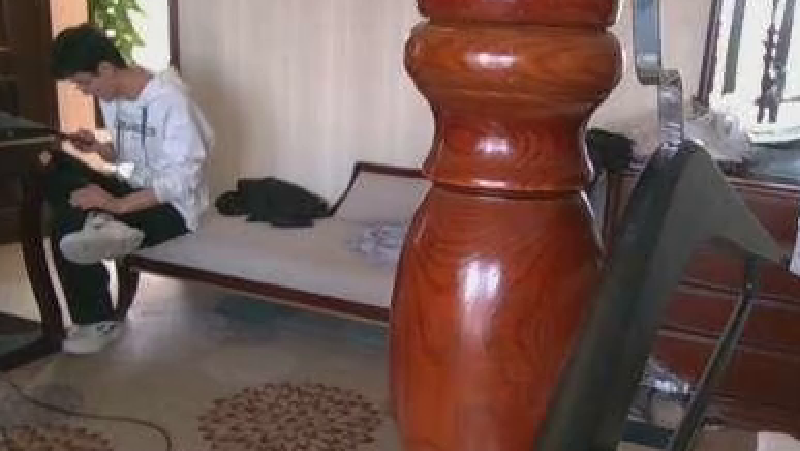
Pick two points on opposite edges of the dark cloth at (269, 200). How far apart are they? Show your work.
Physical size ≈ 45.5 cm
Edge pixels: (230, 192), (327, 214)
Apparent size = √((327 − 230)² + (214 − 192)²) = 99 px
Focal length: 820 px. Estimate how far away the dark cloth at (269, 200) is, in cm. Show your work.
Distance from the camera = focal length × physical size ÷ apparent size = 820 × 45.5 ÷ 99 = 376.9 cm
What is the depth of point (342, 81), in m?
3.59
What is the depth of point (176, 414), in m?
2.64
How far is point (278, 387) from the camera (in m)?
2.88
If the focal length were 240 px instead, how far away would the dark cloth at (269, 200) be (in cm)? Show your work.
Distance from the camera = focal length × physical size ÷ apparent size = 240 × 45.5 ÷ 99 = 110.3 cm
